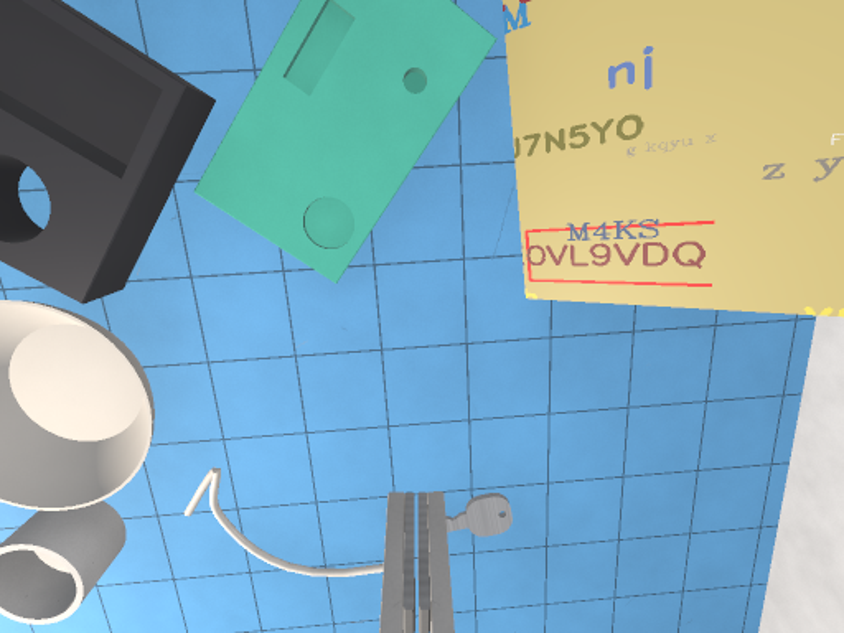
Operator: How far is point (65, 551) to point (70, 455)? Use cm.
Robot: 4.0 centimeters
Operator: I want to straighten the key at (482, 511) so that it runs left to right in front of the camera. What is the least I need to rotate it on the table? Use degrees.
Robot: 11 degrees
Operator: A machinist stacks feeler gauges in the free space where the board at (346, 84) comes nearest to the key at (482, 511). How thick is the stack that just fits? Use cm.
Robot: 13.3 centimeters
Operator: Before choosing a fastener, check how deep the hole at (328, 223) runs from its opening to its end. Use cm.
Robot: 0.3 centimeters
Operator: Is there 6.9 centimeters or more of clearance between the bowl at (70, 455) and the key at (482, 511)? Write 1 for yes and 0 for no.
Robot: 1
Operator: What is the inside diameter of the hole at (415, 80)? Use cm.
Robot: 0.9 centimeters
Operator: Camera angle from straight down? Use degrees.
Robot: 16 degrees
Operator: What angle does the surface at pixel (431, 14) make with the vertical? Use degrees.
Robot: 90 degrees
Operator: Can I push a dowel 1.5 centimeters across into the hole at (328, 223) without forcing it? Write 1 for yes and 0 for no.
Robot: 1
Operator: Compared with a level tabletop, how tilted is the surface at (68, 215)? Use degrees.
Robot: 0 degrees
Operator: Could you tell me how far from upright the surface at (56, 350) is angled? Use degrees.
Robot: 90 degrees
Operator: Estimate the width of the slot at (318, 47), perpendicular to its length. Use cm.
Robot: 1.2 centimeters
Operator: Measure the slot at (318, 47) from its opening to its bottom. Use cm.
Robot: 0.4 centimeters
